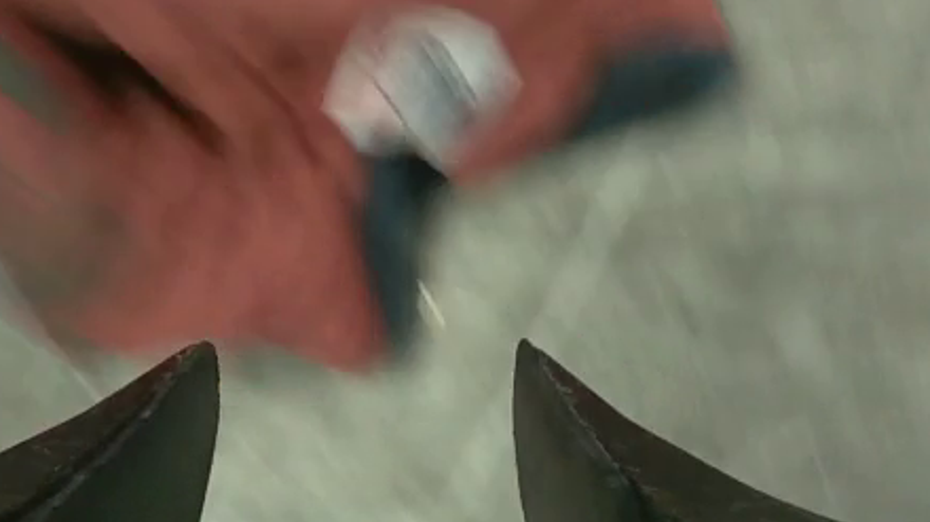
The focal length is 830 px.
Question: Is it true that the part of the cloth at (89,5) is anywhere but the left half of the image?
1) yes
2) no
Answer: 2)

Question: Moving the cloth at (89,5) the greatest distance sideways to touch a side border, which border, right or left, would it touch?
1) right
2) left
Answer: 1)

